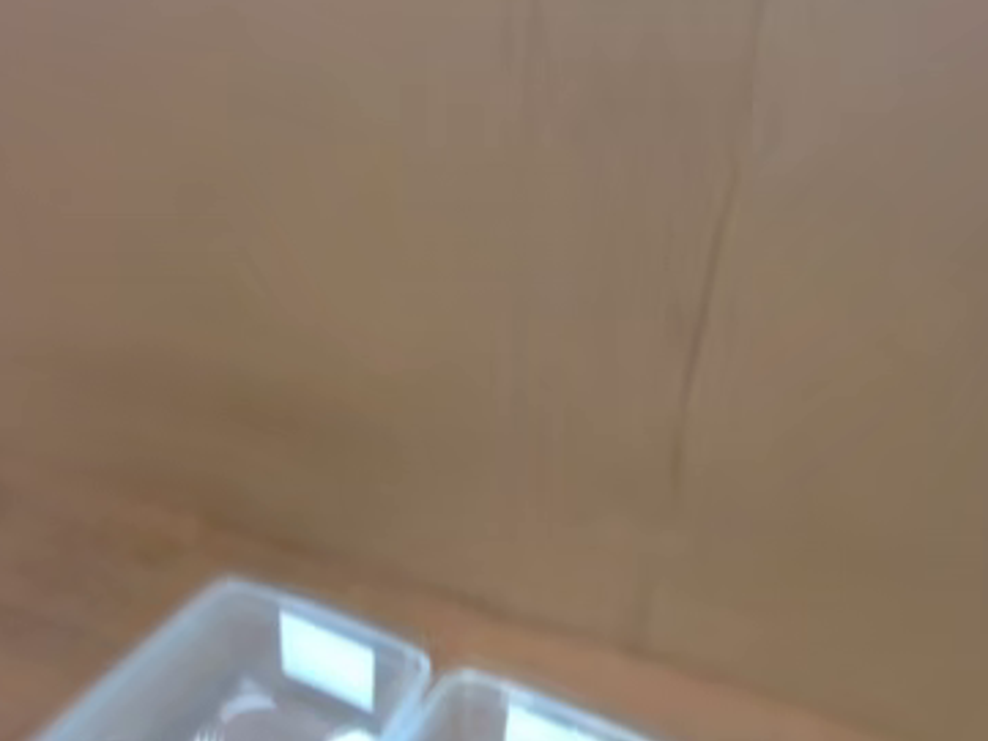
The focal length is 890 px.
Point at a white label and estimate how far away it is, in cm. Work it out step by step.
Pixel: (332, 663)
Edge pixels: (280, 640), (373, 681)
Apparent span = √((373 − 280)² + (681 − 640)²) = 102 px
Actual span ≈ 8.0 cm
Depth = focal length × actual span ÷ apparent span = 890 × 8.0 ÷ 102 = 69.8 cm
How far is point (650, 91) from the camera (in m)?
0.510
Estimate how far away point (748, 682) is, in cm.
74.4
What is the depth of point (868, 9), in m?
0.450
